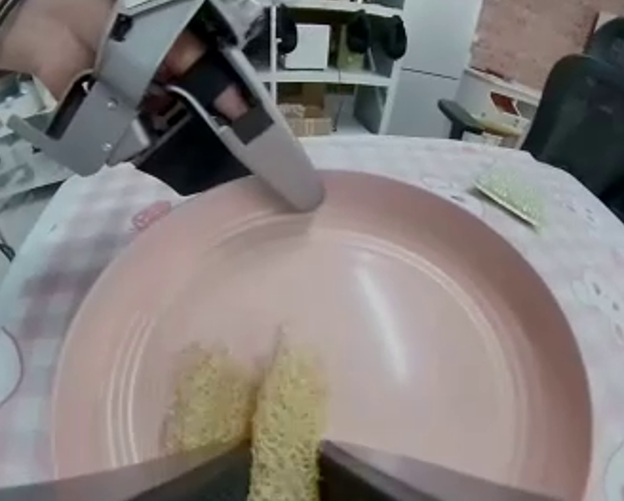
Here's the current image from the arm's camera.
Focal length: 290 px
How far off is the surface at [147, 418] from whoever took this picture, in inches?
4.3

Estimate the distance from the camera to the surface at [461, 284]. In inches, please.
6.9

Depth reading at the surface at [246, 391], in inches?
4.2

